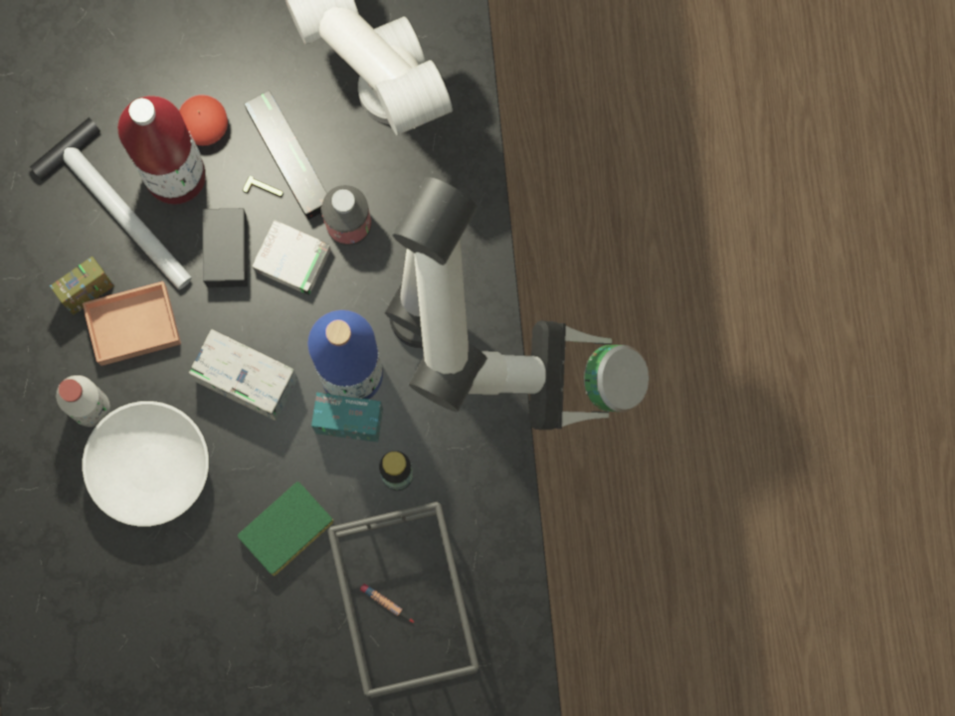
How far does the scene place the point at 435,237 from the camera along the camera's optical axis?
2.277 metres

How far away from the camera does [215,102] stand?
9.611 feet

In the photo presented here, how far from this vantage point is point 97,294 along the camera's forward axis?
2.922 metres

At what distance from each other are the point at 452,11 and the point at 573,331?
0.655 m

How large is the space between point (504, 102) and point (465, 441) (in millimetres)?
1115

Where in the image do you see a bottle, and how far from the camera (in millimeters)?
(346, 355), 2647 millimeters

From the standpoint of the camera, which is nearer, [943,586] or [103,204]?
[103,204]

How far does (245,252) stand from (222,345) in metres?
0.150

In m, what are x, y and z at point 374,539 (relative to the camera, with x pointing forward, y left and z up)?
(2.875, 0.143, -0.252)

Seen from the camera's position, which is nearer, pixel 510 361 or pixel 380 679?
pixel 510 361

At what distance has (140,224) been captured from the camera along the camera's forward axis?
9.617 feet

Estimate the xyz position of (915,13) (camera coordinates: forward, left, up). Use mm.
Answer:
(3878, -820, 645)

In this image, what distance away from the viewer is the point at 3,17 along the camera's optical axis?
3008 mm

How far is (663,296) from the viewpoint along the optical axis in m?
3.780

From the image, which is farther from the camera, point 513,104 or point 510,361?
point 513,104

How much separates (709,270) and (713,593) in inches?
23.11

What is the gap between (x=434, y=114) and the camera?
107.48 inches

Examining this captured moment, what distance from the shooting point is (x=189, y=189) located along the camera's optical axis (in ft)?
9.563
